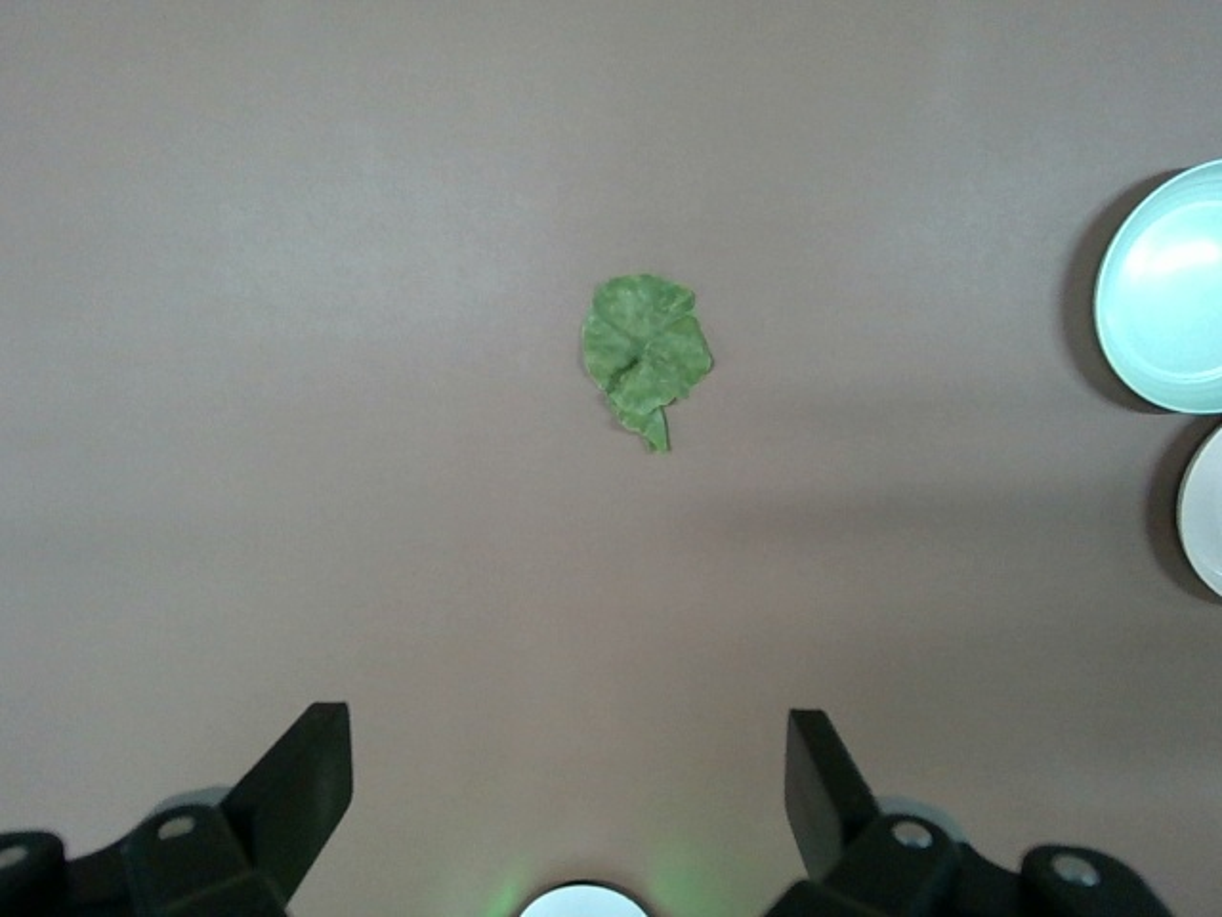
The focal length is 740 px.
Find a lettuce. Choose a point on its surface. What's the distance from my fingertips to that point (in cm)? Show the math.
Where the fingertips would meet: at (570, 746), depth: about 16.4 cm
Lettuce: at (646, 352), depth: about 61.8 cm
Ahead = object depth - fingertip depth = 61.8 - 16.4 = 45.4 cm
Right of the fingertips: about 3.5 cm
Down from the fingertips: about -15.7 cm
Total distance = sqrt(ahead^2 + right^2 + down^2) = sqrt(45.4^2 + 3.5^2 + (-15.7)^2) = 48.2 cm
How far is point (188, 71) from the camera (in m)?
0.582
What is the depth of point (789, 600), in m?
0.661
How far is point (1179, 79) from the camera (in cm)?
57.6
